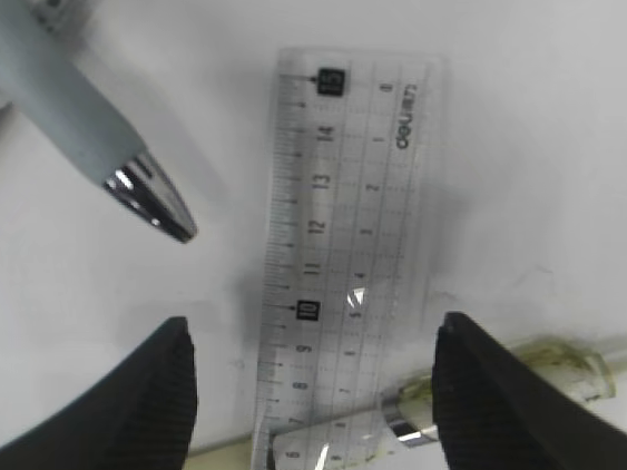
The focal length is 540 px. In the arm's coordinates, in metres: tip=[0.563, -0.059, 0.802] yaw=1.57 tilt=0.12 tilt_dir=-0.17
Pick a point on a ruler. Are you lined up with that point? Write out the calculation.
Ruler: at (343, 272)
Where the gripper would land: (311, 310)
Offset right in the image ≈ 0.007 m
Offset up in the image ≈ 0.010 m
Image right, in the arm's axes = (cos(yaw), sin(yaw)) = (cos(1.57), sin(1.57)) = (0.001, 1.000)
Image up, in the arm's axes = (-sin(yaw), cos(yaw)) = (-1.000, 0.001)
Move = offset right × image right + offset up × image up = 0.007 × (0.001, 1.000) + 0.010 × (-1.000, 0.001) = (-0.010, 0.007) m
New position = tip + move = (0.563, -0.059) + (-0.010, 0.007) = (0.553, -0.052) m
Length of the move = √((-0.010)² + 0.007²) = 0.012 m
Lined up (within 0.02 m)? 0.012 < 0.02, so yes
